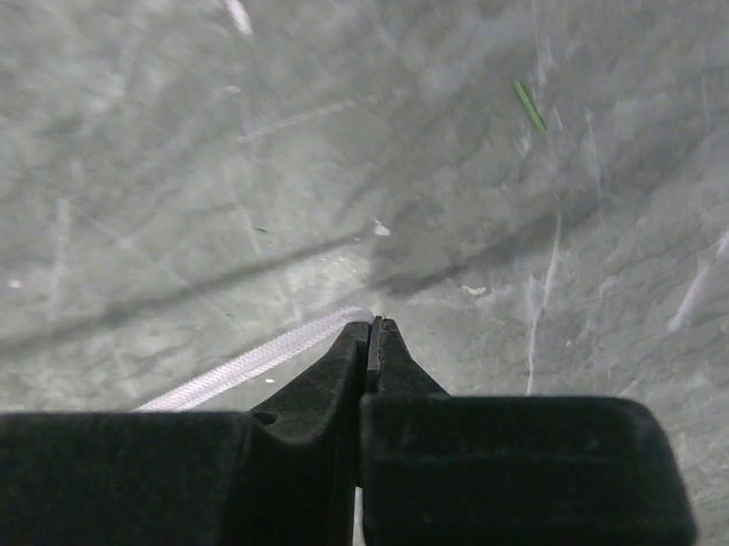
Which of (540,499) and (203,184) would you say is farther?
(203,184)

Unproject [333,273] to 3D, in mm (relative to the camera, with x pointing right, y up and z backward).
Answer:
(-10, 0, -159)

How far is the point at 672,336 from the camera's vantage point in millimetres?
154

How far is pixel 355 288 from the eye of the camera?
161 millimetres

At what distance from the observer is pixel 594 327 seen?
156 millimetres

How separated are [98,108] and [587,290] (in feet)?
0.499

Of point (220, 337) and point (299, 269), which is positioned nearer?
point (299, 269)

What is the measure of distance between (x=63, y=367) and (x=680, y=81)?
231 mm

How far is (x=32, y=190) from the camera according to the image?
15.9 cm

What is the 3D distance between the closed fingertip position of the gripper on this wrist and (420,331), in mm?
24

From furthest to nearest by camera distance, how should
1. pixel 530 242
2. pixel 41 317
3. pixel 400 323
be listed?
pixel 41 317
pixel 400 323
pixel 530 242

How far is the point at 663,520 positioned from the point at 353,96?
0.119 meters

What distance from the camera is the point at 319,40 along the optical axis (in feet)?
0.402

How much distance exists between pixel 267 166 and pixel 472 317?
0.261 ft

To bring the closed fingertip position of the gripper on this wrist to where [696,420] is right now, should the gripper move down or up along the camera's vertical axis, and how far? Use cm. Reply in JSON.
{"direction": "down", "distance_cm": 3.6}

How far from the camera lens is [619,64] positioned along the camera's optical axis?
0.115 metres

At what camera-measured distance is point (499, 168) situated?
133 millimetres

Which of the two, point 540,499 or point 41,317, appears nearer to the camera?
point 540,499

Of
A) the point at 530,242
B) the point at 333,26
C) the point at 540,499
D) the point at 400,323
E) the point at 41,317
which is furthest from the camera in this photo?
the point at 41,317

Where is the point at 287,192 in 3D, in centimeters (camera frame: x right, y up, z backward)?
(-2.2, 2.4, -14.6)

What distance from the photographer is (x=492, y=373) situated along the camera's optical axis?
0.566ft

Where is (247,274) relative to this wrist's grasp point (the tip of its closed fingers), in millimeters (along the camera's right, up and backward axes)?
(-41, 17, -15)

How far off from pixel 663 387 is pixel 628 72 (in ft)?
0.359

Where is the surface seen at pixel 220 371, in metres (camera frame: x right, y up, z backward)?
(-0.054, -0.037, -0.191)

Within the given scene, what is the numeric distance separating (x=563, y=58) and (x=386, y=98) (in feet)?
0.145

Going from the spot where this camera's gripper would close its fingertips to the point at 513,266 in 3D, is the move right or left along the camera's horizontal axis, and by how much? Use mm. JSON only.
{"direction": "right", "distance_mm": 42}

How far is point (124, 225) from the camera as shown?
16.1cm
